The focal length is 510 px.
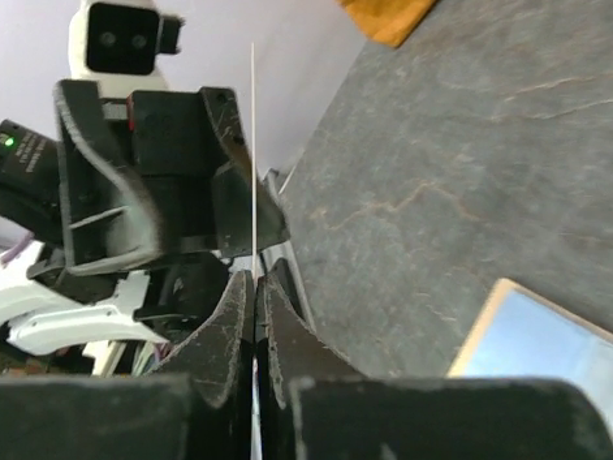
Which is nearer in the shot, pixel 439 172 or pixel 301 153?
pixel 439 172

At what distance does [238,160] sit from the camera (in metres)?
0.26

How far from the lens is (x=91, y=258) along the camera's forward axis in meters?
0.24

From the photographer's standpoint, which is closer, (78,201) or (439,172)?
(78,201)

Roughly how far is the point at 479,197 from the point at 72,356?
4.536 ft

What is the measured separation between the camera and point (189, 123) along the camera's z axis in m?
0.29

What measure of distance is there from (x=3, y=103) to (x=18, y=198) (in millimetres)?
427

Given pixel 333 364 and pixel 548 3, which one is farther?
pixel 548 3

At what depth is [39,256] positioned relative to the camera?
401mm

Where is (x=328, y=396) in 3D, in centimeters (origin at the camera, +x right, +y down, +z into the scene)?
(0.1, 1.1, 3.4)

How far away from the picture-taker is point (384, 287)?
1.365ft

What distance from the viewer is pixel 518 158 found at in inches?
13.27

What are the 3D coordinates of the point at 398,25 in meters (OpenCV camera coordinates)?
(0.094, -0.209, 0.526)

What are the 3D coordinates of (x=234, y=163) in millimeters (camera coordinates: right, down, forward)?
(-37, -34, 260)

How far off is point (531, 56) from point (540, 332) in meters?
0.20

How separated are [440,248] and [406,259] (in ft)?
0.12

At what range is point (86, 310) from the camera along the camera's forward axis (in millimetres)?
464

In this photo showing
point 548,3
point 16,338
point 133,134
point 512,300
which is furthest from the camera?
point 16,338

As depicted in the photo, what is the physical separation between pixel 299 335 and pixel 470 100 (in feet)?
1.16

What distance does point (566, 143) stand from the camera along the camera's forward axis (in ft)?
1.01

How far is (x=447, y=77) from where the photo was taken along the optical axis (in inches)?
17.37

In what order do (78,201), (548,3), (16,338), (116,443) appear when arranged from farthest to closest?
(16,338) > (548,3) > (78,201) > (116,443)

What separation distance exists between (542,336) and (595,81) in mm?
152
